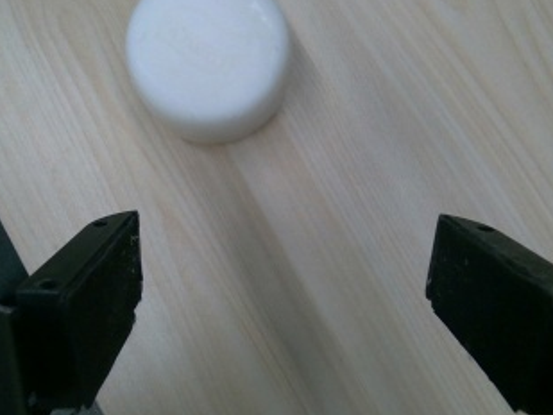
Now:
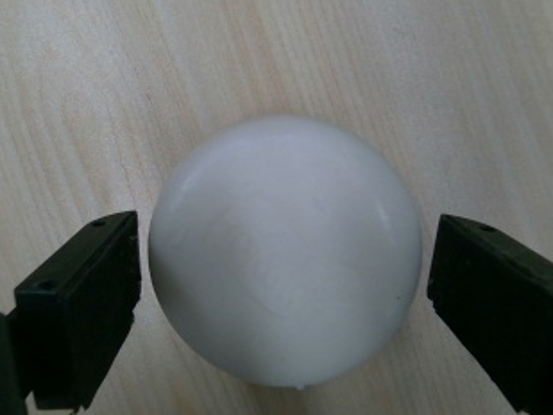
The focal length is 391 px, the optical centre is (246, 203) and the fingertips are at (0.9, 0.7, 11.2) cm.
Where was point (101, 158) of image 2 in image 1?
[89, 53]
